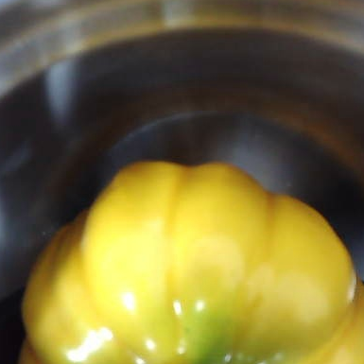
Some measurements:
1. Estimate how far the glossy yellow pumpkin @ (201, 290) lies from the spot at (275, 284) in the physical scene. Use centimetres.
about 1.3 centimetres
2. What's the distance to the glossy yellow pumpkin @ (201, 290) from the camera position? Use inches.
about 2.8 inches
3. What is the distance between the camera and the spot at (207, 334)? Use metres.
about 0.069 metres
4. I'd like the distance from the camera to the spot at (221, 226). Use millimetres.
about 76 millimetres
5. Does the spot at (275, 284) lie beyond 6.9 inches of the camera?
no
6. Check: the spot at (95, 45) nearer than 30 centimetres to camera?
yes
